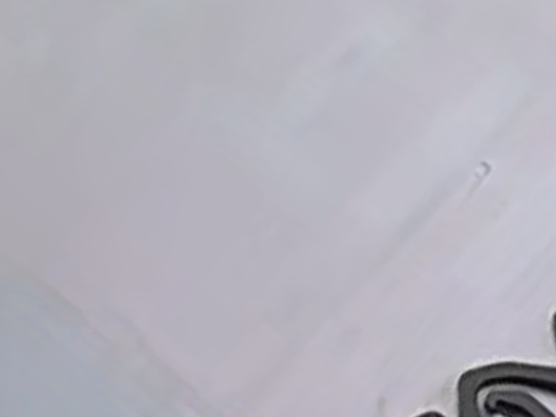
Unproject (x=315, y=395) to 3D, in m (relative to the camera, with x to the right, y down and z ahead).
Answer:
(0.012, 0.062, 0.397)

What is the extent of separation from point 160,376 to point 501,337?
11.6cm

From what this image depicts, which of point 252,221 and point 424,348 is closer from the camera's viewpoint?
point 424,348

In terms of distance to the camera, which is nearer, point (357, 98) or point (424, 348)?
point (424, 348)

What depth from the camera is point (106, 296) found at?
426 millimetres

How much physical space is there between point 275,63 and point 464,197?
0.105 metres

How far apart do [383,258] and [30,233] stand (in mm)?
129

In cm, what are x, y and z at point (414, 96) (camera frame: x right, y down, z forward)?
(5.5, -4.5, 48.4)

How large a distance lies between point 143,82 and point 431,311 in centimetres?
15.9

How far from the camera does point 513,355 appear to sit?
400mm

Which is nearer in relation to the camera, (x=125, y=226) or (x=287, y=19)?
(x=125, y=226)

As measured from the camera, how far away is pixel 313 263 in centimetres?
43.1

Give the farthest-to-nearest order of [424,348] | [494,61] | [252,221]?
[494,61]
[252,221]
[424,348]

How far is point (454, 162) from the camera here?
45.9 cm

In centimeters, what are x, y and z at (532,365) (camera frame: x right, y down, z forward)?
(8.5, 5.2, 39.6)

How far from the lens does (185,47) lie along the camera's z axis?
19.95 inches

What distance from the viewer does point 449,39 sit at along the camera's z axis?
19.78 inches

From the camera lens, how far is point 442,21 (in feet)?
1.670

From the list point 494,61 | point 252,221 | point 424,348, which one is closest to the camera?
point 424,348

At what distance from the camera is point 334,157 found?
465mm

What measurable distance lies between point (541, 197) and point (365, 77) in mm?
91

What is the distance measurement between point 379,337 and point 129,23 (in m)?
0.189

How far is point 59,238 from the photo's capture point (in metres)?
0.443
